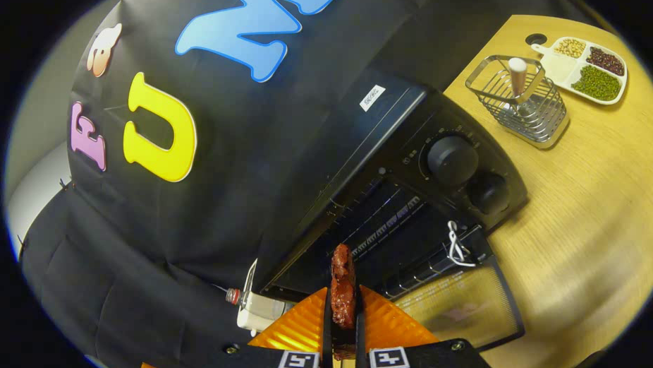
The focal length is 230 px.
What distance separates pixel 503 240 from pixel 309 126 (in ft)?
1.468

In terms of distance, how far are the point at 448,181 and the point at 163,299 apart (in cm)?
118.6

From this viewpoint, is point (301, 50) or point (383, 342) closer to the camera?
point (383, 342)

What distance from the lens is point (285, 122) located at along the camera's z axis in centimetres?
49.6

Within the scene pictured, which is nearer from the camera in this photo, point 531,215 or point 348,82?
point 531,215

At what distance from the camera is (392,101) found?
0.152 metres

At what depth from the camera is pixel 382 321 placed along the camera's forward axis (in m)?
0.082

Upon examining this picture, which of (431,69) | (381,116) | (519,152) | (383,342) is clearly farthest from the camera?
(431,69)

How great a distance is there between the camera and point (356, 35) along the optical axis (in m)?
0.363

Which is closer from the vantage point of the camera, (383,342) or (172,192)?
(383,342)

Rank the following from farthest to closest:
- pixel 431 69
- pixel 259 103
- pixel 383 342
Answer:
pixel 259 103
pixel 431 69
pixel 383 342

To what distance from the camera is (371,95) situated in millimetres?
202

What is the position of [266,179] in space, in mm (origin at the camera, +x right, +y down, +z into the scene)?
(-162, -16, 590)

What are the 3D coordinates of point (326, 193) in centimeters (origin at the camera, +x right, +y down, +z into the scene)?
(0.0, 0.9, 18.0)

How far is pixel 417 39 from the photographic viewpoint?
0.348 meters

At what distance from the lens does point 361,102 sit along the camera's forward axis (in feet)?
0.729

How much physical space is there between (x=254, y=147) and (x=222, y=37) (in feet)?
1.075

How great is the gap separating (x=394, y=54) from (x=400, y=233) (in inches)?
15.48

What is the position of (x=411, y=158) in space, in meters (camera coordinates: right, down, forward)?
(0.057, -0.020, 0.144)

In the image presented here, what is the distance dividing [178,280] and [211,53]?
928mm

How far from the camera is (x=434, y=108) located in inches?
4.81

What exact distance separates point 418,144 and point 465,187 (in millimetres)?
69

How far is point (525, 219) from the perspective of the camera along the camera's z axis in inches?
6.67
